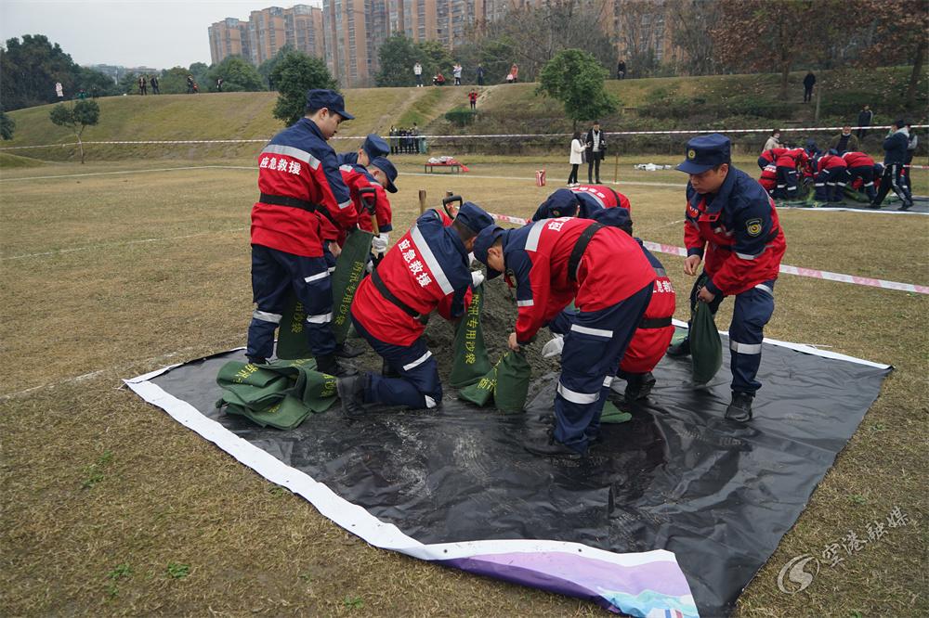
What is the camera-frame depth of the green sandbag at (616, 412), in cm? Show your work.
Edge pixels: (600, 416), (631, 416)
Physical span parallel to the image plane ≈ 21.6 cm
Span in the image = 631 − 600 = 31 px
Focal length ≈ 570 px
Distance from the camera = focal length × physical span ÷ span in the image = 570 × 21.6 ÷ 31 = 397.2 cm
